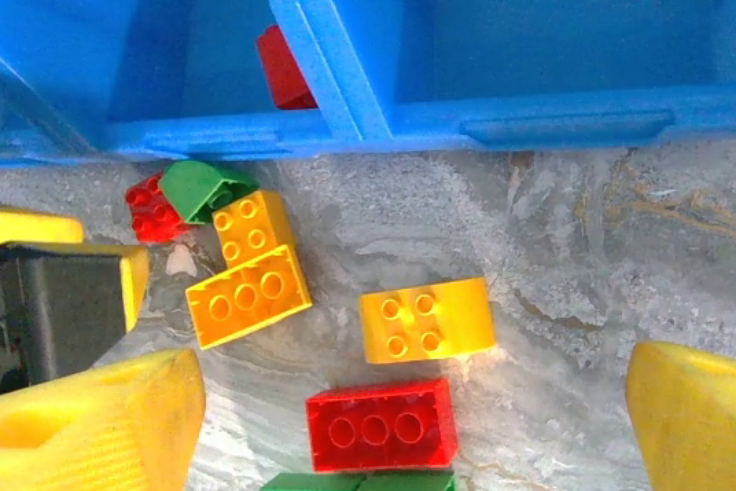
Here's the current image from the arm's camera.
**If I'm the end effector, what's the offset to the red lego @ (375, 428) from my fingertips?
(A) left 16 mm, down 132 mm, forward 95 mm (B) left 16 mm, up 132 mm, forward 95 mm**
(A)

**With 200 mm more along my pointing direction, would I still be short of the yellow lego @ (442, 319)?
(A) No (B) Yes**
(A)

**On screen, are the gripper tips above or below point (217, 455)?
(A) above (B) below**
(A)

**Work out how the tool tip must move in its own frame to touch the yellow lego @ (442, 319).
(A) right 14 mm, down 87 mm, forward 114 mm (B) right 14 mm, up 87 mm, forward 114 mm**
(A)

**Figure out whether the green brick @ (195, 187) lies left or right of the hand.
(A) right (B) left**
(B)

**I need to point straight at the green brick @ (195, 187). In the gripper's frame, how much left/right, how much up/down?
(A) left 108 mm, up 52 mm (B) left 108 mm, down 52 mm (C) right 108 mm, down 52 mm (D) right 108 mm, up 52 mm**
(B)

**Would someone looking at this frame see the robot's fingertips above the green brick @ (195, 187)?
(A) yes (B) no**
(B)

